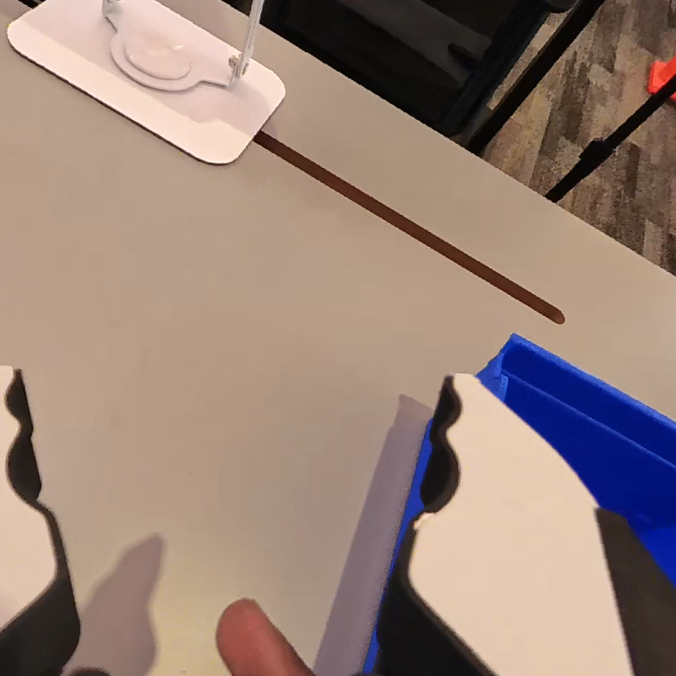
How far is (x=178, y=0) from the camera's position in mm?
578

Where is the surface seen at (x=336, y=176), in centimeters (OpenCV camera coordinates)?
(-1.0, -15.0, 53.8)

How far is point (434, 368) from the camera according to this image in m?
0.462

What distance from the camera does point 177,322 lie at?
0.373m

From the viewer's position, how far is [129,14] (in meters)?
0.522

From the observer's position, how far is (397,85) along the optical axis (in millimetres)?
1261

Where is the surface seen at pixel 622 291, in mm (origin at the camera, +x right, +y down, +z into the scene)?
(284, -42, 639)

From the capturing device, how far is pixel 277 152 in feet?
1.708

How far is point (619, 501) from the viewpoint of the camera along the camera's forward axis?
17.01 inches

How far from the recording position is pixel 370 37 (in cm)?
121.8

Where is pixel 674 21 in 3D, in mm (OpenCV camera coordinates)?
(1854, -1792, 3811)

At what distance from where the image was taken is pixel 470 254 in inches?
22.19
